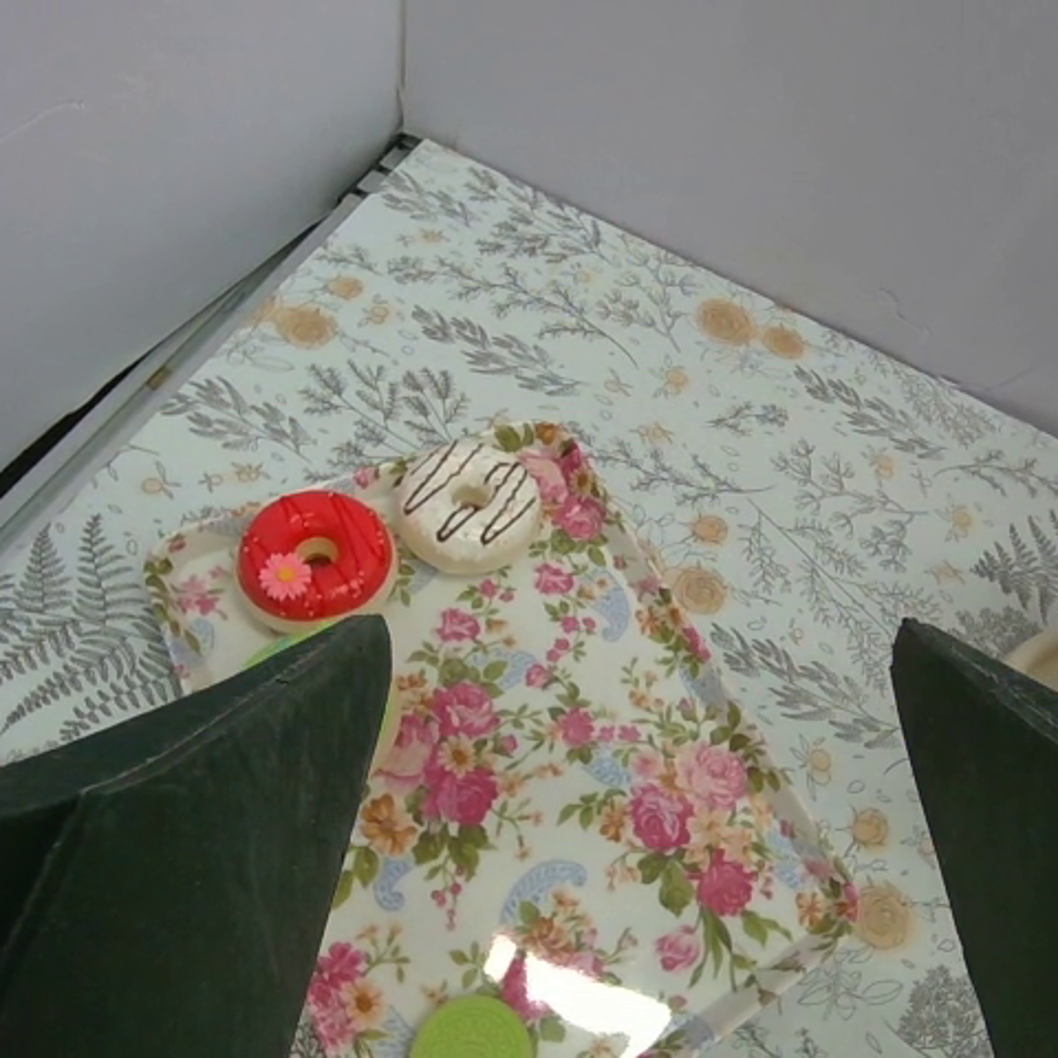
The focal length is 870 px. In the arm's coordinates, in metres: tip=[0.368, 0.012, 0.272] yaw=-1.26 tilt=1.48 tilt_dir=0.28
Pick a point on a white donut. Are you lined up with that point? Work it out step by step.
White donut: pixel (470, 501)
Going straight down, the gripper lands at: (476, 915)
Error right in the image ≈ -0.027 m
Error up in the image ≈ 0.181 m
Image right, in the arm's axes = (cos(yaw), sin(yaw)) = (cos(-1.26), sin(-1.26)) = (0.306, -0.952)
Image up, in the arm's axes = (-sin(yaw), cos(yaw)) = (0.952, 0.306)
Move = error right × image right + error up × image up = -0.027 × (0.306, -0.952) + 0.181 × (0.952, 0.306) = (0.164, 0.081) m
Goal = tip + move = (0.368, 0.012) + (0.164, 0.081) = (0.532, 0.093) m
Distance to move = √(0.164² + 0.081²) = 0.183 m
Lined up (within 0.02 m)? 0.183 ≥ 0.02, so no
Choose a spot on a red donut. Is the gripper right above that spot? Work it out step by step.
Red donut: pixel (318, 552)
Going straight down, the gripper lands at: (476, 915)
Error right in the image ≈ -0.089 m
Error up in the image ≈ 0.139 m
Image right, in the arm's axes = (cos(yaw), sin(yaw)) = (cos(-1.26), sin(-1.26)) = (0.306, -0.952)
Image up, in the arm's axes = (-sin(yaw), cos(yaw)) = (0.952, 0.306)
Move = error right × image right + error up × image up = -0.089 × (0.306, -0.952) + 0.139 × (0.952, 0.306) = (0.105, 0.127) m
Goal = tip + move = (0.368, 0.012) + (0.105, 0.127) = (0.473, 0.139) m
Distance to move = √(0.105² + 0.127²) = 0.165 m
Lined up (within 0.02 m)? 0.165 ≥ 0.02, so no
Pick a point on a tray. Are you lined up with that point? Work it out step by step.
Tray: pixel (587, 847)
Going straight down, the gripper lands at: (476, 915)
Error right in the image ≈ 0.043 m
Error up in the image ≈ 0.030 m
Image right, in the arm's axes = (cos(yaw), sin(yaw)) = (cos(-1.26), sin(-1.26)) = (0.306, -0.952)
Image up, in the arm's axes = (-sin(yaw), cos(yaw)) = (0.952, 0.306)
Move = error right × image right + error up × image up = 0.043 × (0.306, -0.952) + 0.030 × (0.952, 0.306) = (0.042, -0.032) m
Goal = tip + move = (0.368, 0.012) + (0.042, -0.032) = (0.410, -0.020) m
Distance to move = √(0.042² + (-0.032)²) = 0.053 m
Lined up (within 0.02 m)? 0.053 ≥ 0.02, so no
